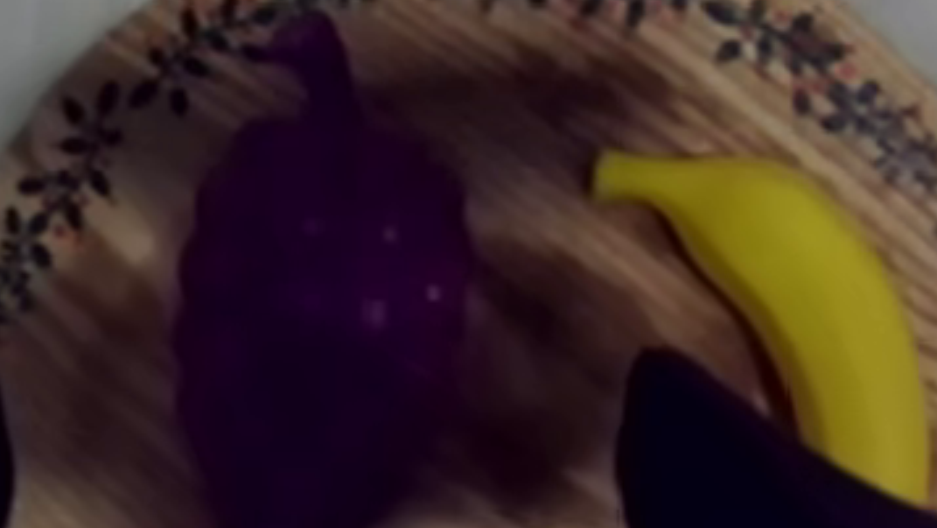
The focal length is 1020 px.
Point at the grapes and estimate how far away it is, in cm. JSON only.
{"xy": [324, 313], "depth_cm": 20.5}
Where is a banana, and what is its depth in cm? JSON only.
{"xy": [812, 313], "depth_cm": 21.2}
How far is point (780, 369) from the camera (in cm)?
22.0
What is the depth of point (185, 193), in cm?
26.2
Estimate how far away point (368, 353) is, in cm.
20.5
